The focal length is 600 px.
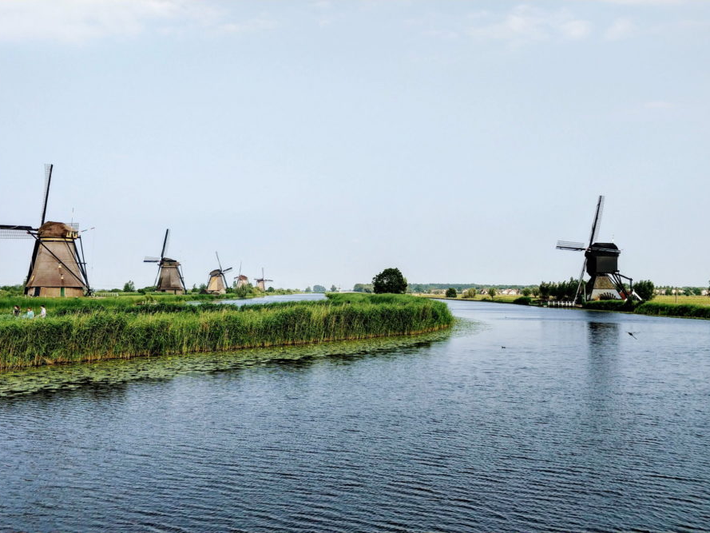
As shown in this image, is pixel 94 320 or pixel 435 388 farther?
pixel 94 320

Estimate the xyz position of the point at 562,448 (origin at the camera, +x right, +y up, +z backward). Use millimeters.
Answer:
(4247, -3730, -12293)

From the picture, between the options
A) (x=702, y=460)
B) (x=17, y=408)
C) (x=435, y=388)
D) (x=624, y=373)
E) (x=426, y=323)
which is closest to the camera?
(x=702, y=460)

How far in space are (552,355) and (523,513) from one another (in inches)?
821

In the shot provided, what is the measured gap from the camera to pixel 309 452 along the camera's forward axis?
11.9 metres

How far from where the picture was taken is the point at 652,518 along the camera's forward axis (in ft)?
28.8

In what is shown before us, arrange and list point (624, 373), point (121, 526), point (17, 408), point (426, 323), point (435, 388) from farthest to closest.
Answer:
point (426, 323), point (624, 373), point (435, 388), point (17, 408), point (121, 526)

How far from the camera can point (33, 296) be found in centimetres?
5154

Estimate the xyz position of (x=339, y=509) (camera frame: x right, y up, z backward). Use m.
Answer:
(-0.24, -3.67, -9.01)

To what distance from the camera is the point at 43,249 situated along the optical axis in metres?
52.3

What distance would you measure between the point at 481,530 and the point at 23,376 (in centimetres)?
1727

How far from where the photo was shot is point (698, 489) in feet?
32.7

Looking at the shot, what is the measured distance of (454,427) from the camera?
549 inches

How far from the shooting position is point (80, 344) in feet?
76.0

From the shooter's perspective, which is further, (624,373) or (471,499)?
(624,373)

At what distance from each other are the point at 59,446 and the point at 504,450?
9.08 m

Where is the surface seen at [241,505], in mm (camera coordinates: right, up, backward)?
(-1742, -3669, -9145)

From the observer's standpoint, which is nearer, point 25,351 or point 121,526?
point 121,526

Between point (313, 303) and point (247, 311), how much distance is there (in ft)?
37.3

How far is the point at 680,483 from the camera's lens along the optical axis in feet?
33.7

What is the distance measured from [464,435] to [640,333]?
34320mm

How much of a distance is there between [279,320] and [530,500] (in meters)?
21.4

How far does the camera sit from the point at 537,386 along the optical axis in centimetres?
1955
